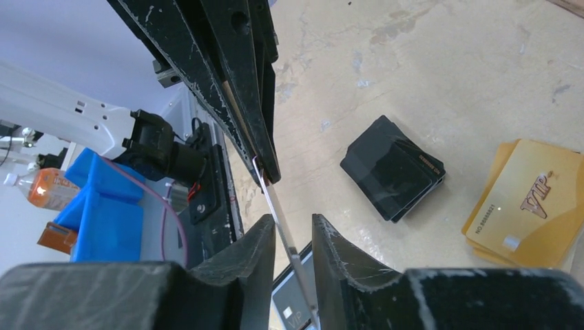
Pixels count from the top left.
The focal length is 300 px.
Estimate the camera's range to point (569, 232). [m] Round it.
0.19
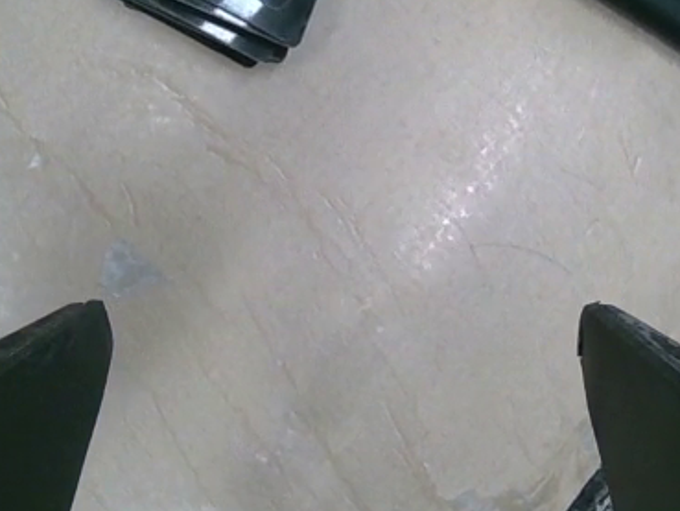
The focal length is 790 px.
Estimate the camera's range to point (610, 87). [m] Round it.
0.29
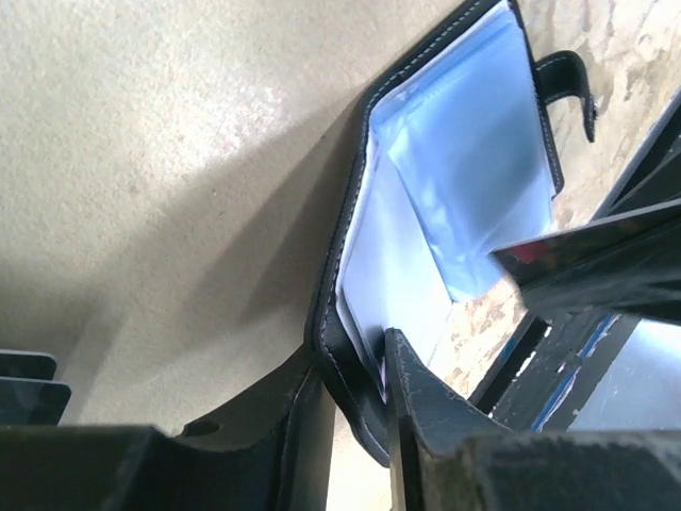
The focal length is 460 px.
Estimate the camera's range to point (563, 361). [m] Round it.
0.29
